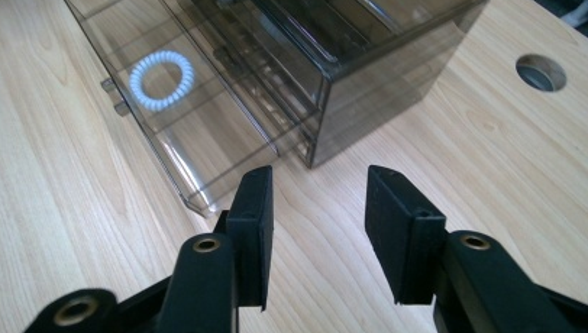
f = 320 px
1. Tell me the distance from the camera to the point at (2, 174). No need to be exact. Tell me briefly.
24 cm, roughly.
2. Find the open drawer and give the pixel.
(204, 141)
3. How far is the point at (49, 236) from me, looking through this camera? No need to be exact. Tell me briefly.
Maybe 22 cm.
